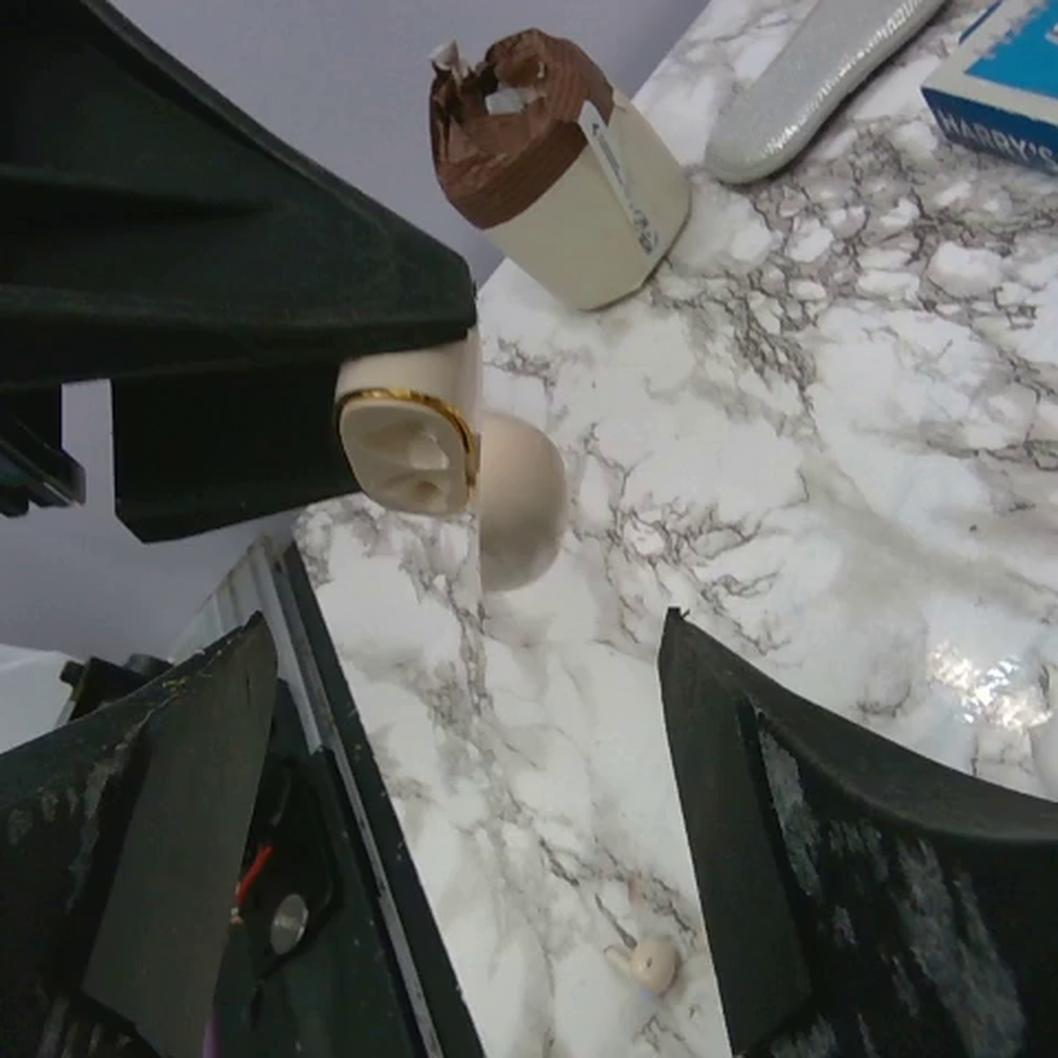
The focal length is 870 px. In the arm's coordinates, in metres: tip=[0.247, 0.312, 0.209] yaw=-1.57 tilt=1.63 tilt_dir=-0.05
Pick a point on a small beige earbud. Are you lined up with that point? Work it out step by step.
Small beige earbud: pixel (653, 964)
Where the gripper would land if lowered straight down: (917, 941)
Gap right in the picture ≈ -0.086 m
Gap up in the picture ≈ 0.011 m, ignoring height (the point only appears below the landing spot because of the viewpoint)
Picture right, in the arm's axes = (cos(yaw), sin(yaw)) = (cos(-1.57), sin(-1.57)) = (0.001, -1.000)
Picture up, in the arm's axes = (-sin(yaw), cos(yaw)) = (1.000, 0.001)
Move = gap right × picture right + gap up × picture up = -0.086 × (0.001, -1.000) + 0.011 × (1.000, 0.001) = (0.011, 0.086) m
New position = tip + move = (0.247, 0.312) + (0.011, 0.086) = (0.258, 0.398) m
Distance to move = √(0.011² + 0.086²) = 0.087 m
Lined up (within 0.02 m)? 0.087 ≥ 0.02, so no
